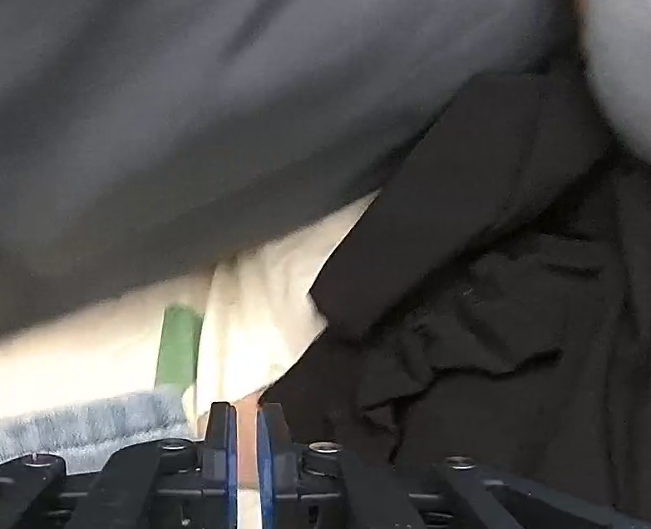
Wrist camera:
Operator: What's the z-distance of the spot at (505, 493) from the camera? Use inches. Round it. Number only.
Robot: 3
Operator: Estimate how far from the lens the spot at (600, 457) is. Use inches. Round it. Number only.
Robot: 8
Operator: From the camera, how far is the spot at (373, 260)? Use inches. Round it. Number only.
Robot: 10
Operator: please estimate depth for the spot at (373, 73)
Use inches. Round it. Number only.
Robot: 9
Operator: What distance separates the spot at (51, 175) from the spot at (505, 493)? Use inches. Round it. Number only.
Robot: 8
